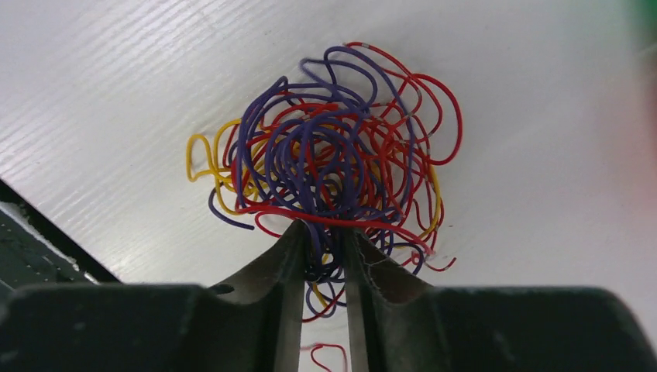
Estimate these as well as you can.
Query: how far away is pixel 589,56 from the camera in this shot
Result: Pixel 589,56 sits about 15.5 centimeters away.
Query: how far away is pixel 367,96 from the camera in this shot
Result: Pixel 367,96 sits about 15.5 centimeters away.
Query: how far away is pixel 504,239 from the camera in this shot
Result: Pixel 504,239 sits about 19.4 centimeters away.
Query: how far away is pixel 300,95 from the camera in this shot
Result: Pixel 300,95 sits about 14.5 centimeters away.
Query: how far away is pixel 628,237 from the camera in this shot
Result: Pixel 628,237 sits about 20.0 centimeters away.
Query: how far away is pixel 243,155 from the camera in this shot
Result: Pixel 243,155 sits about 13.4 centimeters away.
